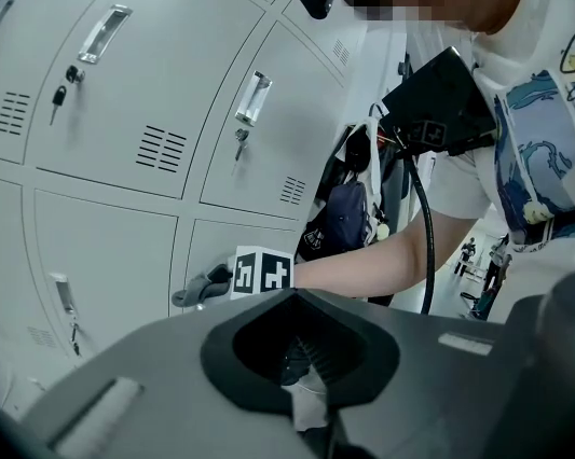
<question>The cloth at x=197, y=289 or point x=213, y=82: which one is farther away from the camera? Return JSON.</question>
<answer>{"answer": "cloth at x=197, y=289"}</answer>
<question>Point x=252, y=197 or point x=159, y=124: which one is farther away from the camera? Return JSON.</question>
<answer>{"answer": "point x=252, y=197"}</answer>
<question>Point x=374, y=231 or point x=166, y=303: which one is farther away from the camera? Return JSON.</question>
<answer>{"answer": "point x=374, y=231"}</answer>
